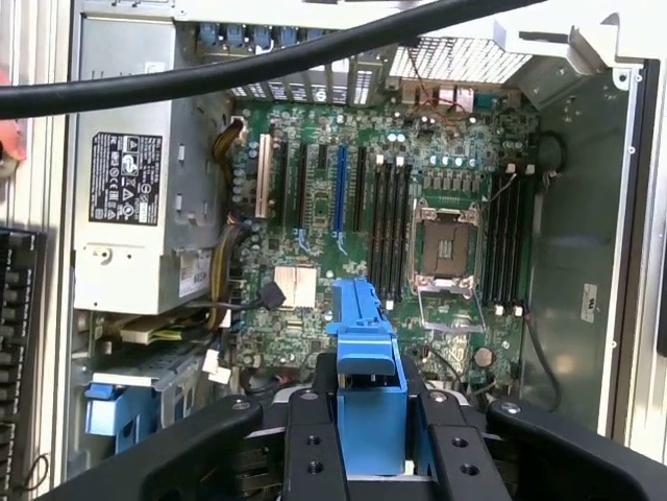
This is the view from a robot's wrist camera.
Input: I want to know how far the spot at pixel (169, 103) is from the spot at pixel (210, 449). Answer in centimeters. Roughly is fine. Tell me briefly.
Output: Close to 27 centimeters.
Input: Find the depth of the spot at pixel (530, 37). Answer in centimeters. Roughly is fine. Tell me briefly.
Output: The depth is 31 centimeters.
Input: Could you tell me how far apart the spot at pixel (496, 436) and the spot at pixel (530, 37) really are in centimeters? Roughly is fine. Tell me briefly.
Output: approx 31 centimeters
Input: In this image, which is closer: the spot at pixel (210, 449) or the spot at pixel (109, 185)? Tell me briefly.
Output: The spot at pixel (210, 449), I think.
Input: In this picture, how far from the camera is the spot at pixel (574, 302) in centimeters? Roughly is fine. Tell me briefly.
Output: Close to 35 centimeters.
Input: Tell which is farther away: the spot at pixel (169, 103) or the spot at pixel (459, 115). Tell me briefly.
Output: The spot at pixel (459, 115) is further away.
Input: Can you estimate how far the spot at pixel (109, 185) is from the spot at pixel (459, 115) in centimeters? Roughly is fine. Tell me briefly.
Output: Around 34 centimeters.
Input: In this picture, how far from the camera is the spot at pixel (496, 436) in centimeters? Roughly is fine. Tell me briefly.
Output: Depth: 10 centimeters.
